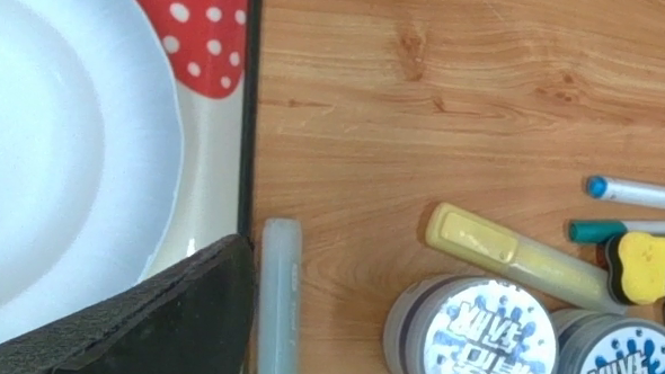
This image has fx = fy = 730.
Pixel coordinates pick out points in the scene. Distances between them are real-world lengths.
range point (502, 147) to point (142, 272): 19.1 cm
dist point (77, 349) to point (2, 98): 27.8 cm
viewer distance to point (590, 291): 37.0 cm
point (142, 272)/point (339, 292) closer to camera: point (142, 272)
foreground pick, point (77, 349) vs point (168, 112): point (77, 349)
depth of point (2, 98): 34.3 cm
